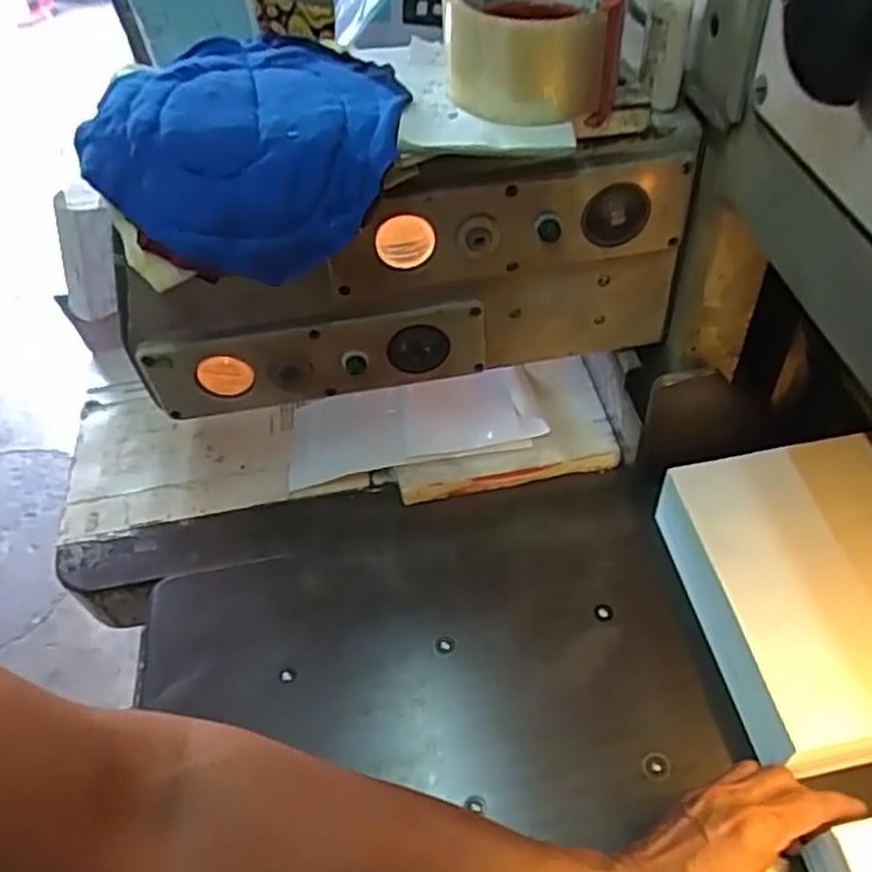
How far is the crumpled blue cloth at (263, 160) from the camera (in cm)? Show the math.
Edges: (75, 152), (396, 152)
Physical size ~ 18.3 cm
Size in the image = 396 - 75 = 321 px
Focal length ~ 730 px
Distance = focal length * physical size / size in the image = 730 * 18.3 / 321 = 41.6 cm
